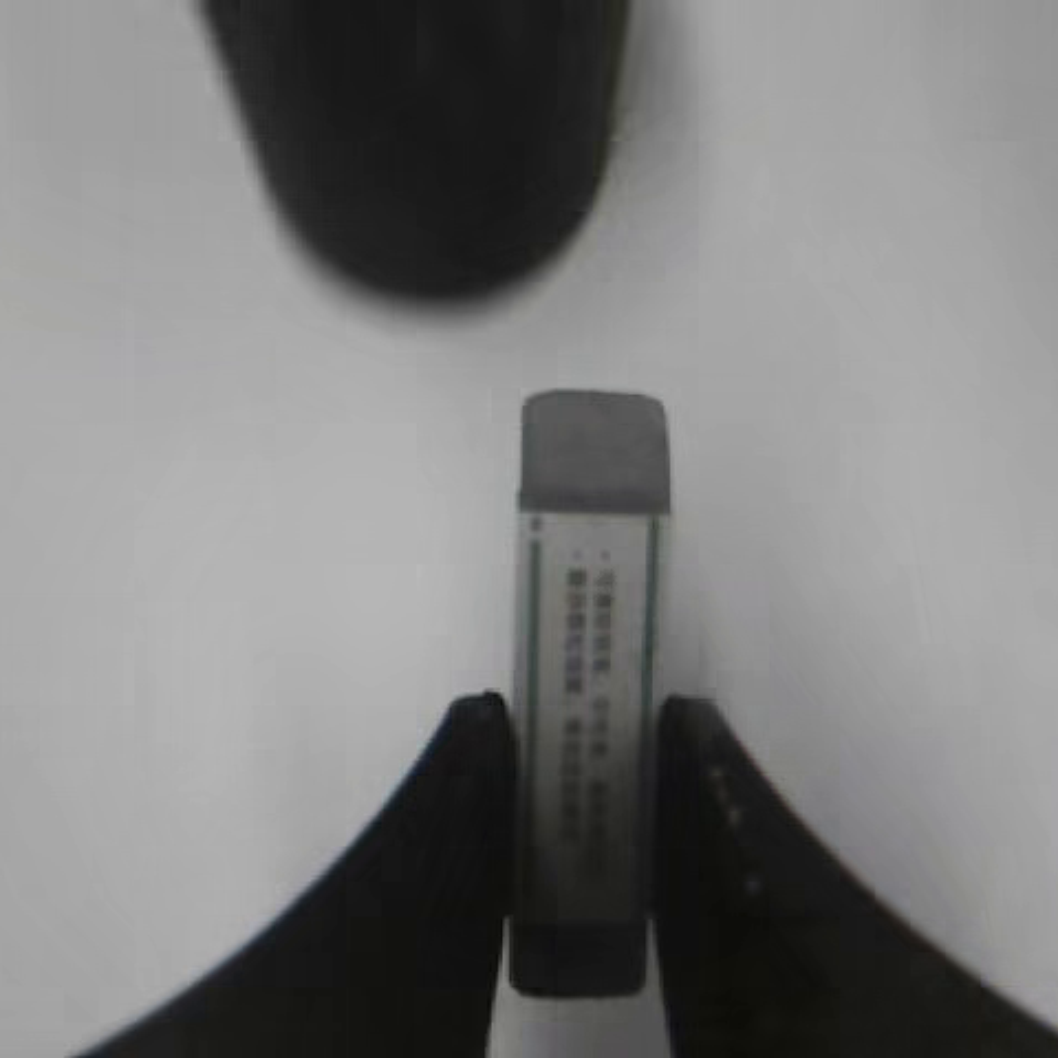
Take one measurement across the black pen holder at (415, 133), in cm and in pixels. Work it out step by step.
True size ≈ 6.7 cm
Opposite edges: (254, 149), (607, 149)
Size in the image = 607 - 254 = 353 px
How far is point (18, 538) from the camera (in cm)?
21.0
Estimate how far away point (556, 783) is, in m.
0.108
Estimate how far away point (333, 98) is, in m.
0.166
